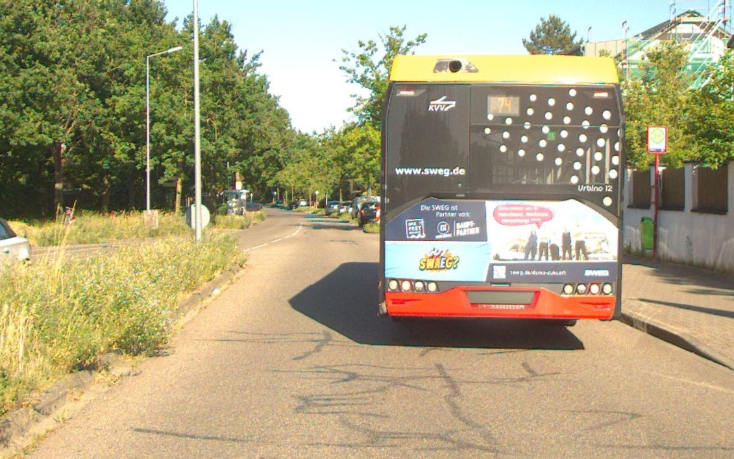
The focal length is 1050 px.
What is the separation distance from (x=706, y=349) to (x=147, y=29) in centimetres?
6295

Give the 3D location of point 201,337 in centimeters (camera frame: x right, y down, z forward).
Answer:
(-190, 118, 1206)

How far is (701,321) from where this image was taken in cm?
1324

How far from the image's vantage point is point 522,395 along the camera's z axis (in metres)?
8.70

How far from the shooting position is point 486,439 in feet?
22.8

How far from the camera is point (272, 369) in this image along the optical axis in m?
9.79

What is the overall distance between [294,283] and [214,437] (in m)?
13.1

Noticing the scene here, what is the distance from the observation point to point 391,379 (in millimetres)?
9361

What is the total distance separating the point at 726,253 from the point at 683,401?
1302 cm

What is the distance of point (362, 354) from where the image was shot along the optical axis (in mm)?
10840

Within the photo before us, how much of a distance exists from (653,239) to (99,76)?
42.8 metres

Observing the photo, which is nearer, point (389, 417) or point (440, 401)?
point (389, 417)

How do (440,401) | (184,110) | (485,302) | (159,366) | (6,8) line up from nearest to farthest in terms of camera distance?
(440,401)
(159,366)
(485,302)
(6,8)
(184,110)

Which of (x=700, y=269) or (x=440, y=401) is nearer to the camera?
(x=440, y=401)

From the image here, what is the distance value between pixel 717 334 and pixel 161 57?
50183mm

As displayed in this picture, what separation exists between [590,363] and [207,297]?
7556mm

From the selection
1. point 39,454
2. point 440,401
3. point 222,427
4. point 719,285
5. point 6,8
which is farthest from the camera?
point 6,8

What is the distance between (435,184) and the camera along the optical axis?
1067 cm

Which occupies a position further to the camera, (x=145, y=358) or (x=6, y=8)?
(x=6, y=8)

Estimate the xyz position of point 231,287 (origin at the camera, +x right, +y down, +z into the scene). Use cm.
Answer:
(-245, 99, 1901)

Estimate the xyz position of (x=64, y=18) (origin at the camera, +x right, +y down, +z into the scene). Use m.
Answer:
(-17.47, -11.59, 60.46)

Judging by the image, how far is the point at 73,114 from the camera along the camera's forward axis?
6008 cm

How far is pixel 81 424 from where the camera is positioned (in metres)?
7.29
